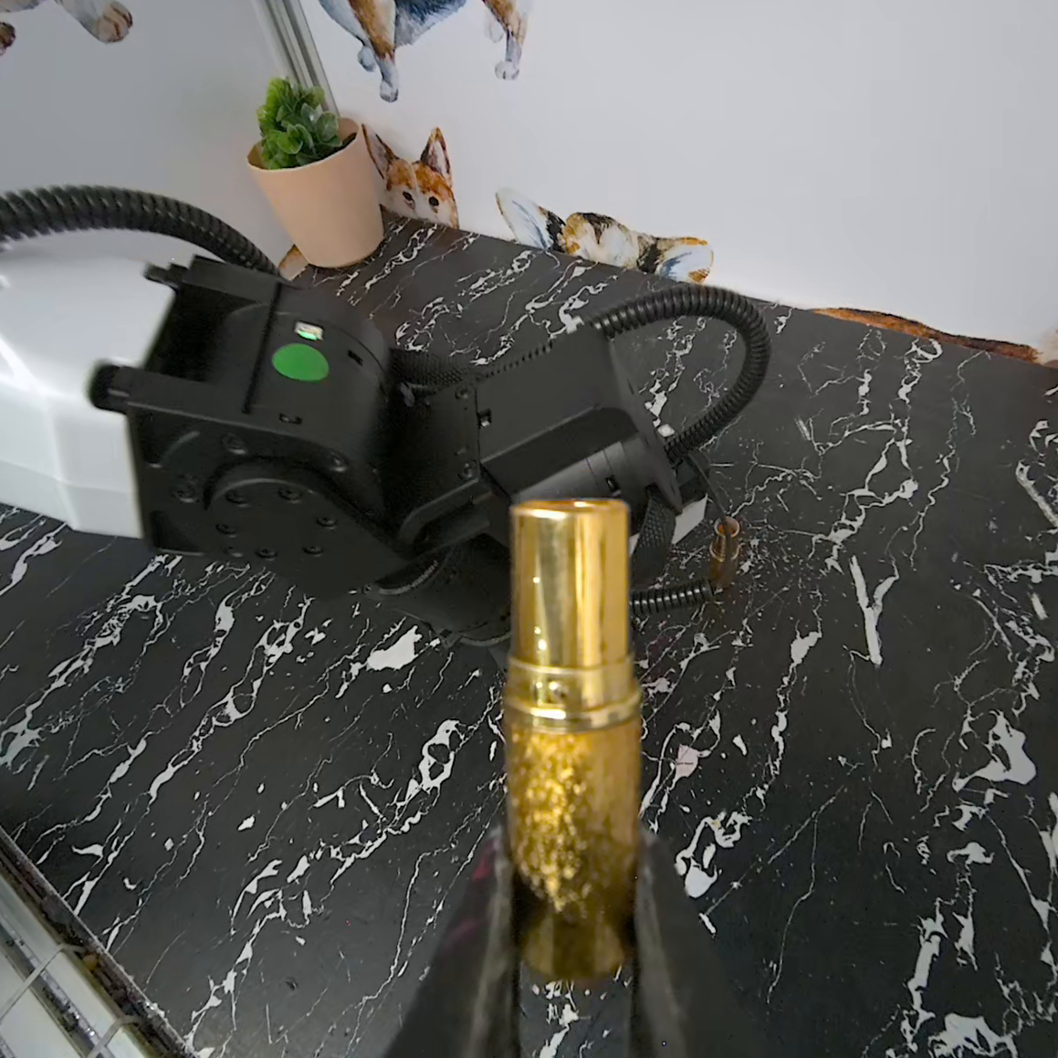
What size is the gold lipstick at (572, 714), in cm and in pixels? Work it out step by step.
Actual size ≈ 5.8 cm
Edge pixels: (572, 500), (572, 980)
Size in the image = 980 - 500 = 480 px
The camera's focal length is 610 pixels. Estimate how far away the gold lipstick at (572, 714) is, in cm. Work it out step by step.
Distance = focal length * actual size / size in the image = 610 * 5.8 / 480 = 7.4 cm
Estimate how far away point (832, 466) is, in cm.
50.3
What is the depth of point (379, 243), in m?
0.807
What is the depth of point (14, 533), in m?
0.565
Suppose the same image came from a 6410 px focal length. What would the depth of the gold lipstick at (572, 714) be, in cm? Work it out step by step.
Distance = focal length * actual size / size in the image = 6410 * 5.8 / 480 = 77.5 cm
